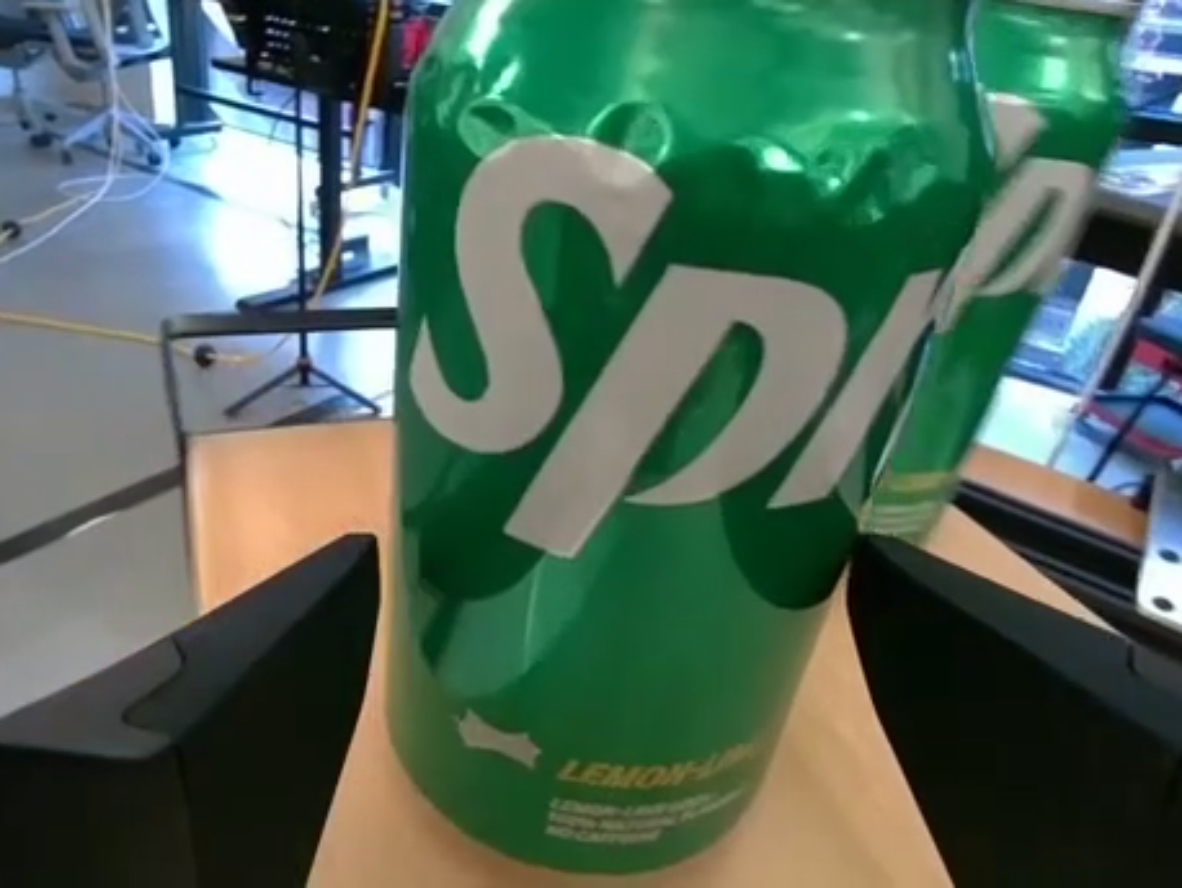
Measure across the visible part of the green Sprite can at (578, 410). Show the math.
True size ≈ 5.6 cm
Opposite edges: (399, 405), (892, 420)
Size in pixels = √((892 − 399)² + (420 − 405)²) = 493 px
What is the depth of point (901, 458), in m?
0.167
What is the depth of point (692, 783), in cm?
11.2
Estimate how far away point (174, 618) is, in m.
1.459
